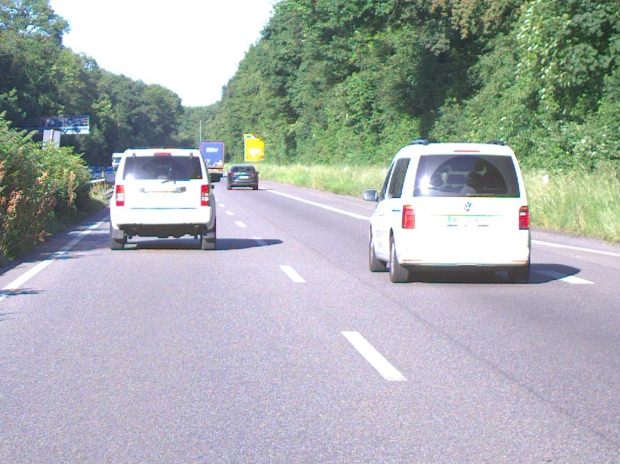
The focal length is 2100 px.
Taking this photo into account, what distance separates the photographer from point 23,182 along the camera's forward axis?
112 feet

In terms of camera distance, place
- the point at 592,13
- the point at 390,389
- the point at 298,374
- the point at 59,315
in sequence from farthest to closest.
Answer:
1. the point at 592,13
2. the point at 59,315
3. the point at 298,374
4. the point at 390,389

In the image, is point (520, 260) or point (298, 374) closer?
point (298, 374)

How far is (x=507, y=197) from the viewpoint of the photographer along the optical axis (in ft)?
83.1

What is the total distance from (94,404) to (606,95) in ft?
148

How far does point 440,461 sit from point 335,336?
290 inches

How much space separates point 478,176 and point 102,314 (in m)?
6.70

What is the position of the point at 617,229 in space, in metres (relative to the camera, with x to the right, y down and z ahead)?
(6.05, -0.04, 41.80)

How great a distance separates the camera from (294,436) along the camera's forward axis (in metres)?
11.8

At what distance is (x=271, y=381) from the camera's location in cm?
1461

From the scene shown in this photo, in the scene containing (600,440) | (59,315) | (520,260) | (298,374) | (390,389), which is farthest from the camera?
(520,260)

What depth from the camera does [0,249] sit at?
31078 millimetres

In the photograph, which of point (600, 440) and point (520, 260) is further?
point (520, 260)

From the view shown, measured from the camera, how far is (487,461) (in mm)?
10838

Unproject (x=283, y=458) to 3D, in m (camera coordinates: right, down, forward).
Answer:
(-0.14, 1.17, 10.91)

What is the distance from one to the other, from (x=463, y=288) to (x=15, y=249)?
29.6 feet

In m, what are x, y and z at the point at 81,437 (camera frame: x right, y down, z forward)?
(-1.26, 1.13, 11.60)

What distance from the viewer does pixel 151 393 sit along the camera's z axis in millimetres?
13844

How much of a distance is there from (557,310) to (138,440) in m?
10.9

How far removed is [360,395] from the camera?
1403cm

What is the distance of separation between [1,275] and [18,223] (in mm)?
5271

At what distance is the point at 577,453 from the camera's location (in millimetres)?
11191

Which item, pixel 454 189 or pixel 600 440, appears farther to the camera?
pixel 454 189
